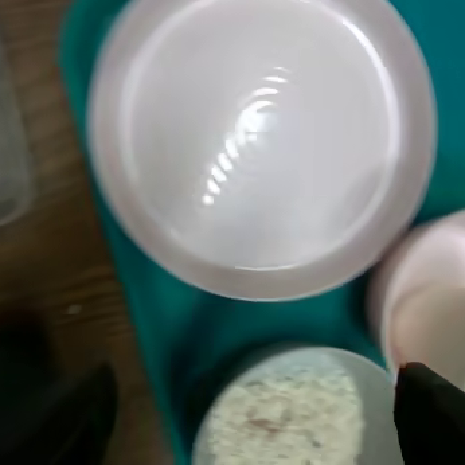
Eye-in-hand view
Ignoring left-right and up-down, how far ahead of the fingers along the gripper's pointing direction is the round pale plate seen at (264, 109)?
7.1 inches
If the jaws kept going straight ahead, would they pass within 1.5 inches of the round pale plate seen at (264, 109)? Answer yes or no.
yes
